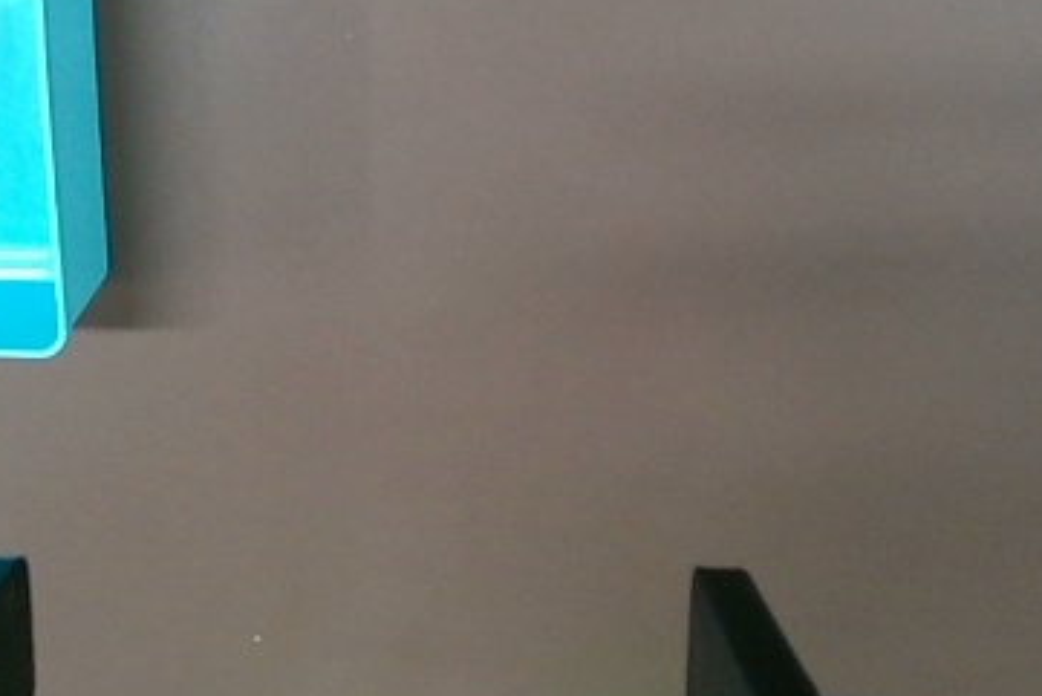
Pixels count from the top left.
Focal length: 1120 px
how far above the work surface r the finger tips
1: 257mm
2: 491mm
2
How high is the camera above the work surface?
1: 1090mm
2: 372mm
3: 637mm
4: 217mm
3
